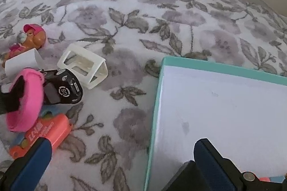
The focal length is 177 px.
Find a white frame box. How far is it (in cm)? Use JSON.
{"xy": [83, 66], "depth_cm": 19.0}
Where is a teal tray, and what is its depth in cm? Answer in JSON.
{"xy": [244, 72], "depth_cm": 16.6}
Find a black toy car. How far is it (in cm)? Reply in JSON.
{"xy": [63, 91], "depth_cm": 15.3}
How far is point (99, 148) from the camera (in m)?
0.162
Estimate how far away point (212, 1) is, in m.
0.286
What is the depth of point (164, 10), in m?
0.268
